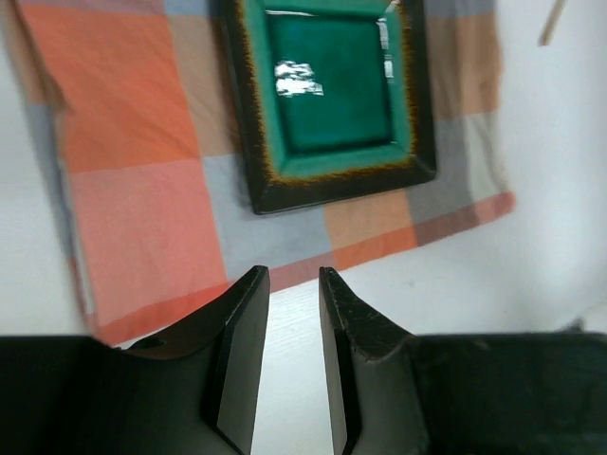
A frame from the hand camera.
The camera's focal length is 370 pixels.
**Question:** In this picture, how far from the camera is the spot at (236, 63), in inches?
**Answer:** 11.1

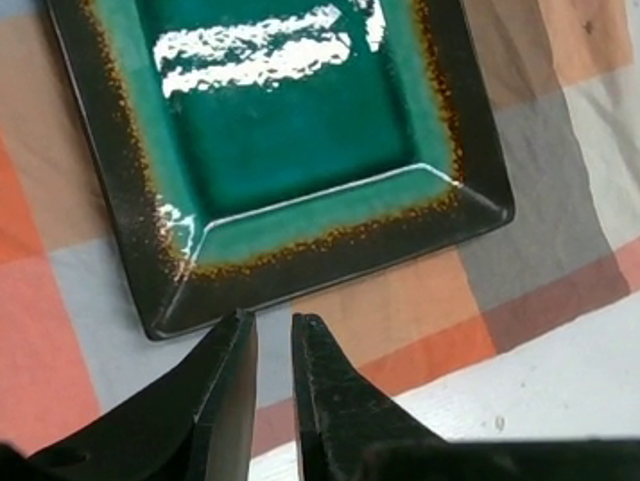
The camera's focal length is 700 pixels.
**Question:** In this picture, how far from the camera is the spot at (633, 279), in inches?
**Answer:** 17.0

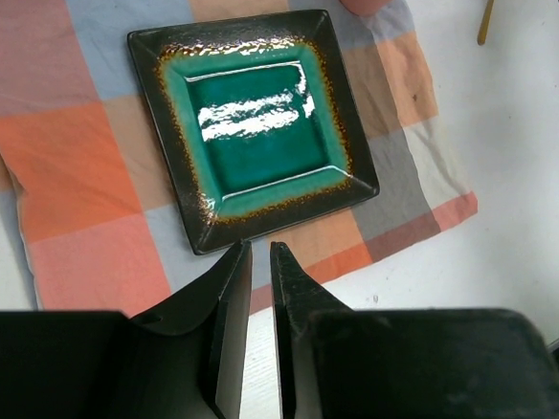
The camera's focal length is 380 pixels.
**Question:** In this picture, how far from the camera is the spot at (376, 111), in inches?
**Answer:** 16.7

